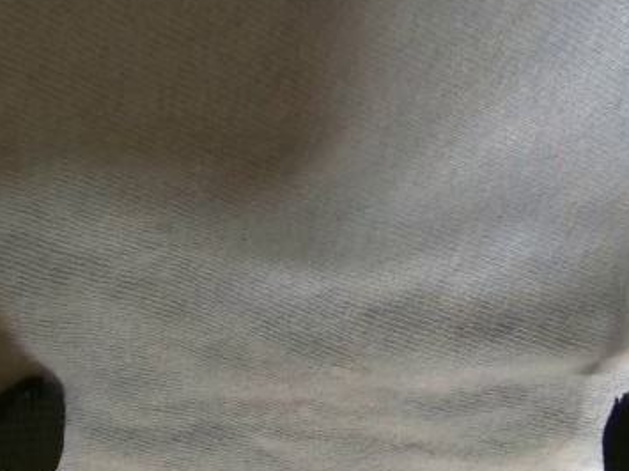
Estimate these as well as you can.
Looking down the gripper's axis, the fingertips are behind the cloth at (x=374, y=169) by 0.2 inches.
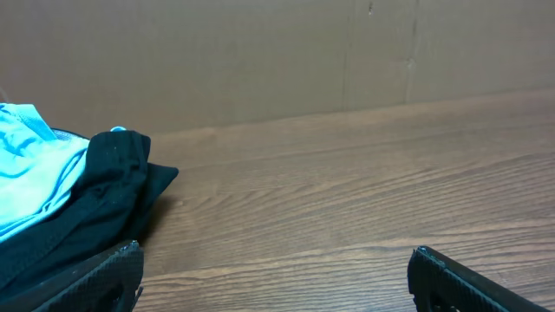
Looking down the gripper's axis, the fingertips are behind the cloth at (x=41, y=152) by 7.8 inches.
